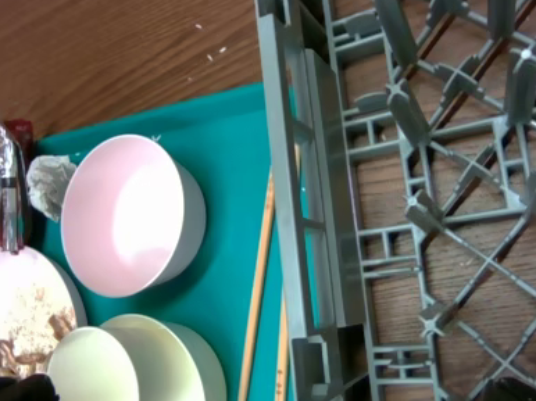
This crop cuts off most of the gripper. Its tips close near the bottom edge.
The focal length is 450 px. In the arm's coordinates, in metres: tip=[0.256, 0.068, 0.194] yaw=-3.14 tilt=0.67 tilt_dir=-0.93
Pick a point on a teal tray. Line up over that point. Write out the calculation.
Teal tray: at (208, 126)
Where the gripper would land: (411, 319)
Error right in the picture: about -0.153 m
Error up in the picture: about 0.143 m
Picture right, in the arm's axes = (cos(yaw), sin(yaw)) = (cos(-3.14), sin(-3.14)) = (-1.000, -0.002)
Picture up, in the arm's axes = (-sin(yaw), cos(yaw)) = (0.002, -1.000)
Move = error right * picture right + error up * picture up = -0.153 * (-1.000, -0.002) + 0.143 * (0.002, -1.000) = (0.153, -0.143) m
Goal = tip + move = (0.256, 0.068) + (0.153, -0.143) = (0.409, -0.075) m
Distance to move = sqrt(0.153^2 + (-0.143)^2) = 0.209 m
Lined up to begin with (within 0.02 m)? 0.209 >= 0.02, so no
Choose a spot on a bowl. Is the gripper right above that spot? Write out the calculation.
Bowl: at (134, 211)
Where the gripper would land: (411, 319)
Error right in the picture: about -0.222 m
Error up in the picture: about 0.078 m
Picture right, in the arm's axes = (cos(yaw), sin(yaw)) = (cos(-3.14), sin(-3.14)) = (-1.000, -0.002)
Picture up, in the arm's axes = (-sin(yaw), cos(yaw)) = (0.002, -1.000)
Move = error right * picture right + error up * picture up = -0.222 * (-1.000, -0.002) + 0.078 * (0.002, -1.000) = (0.222, -0.078) m
Goal = tip + move = (0.256, 0.068) + (0.222, -0.078) = (0.478, -0.010) m
Distance to move = sqrt(0.222^2 + (-0.078)^2) = 0.235 m
Lined up (within 0.02 m)? 0.235 >= 0.02, so no
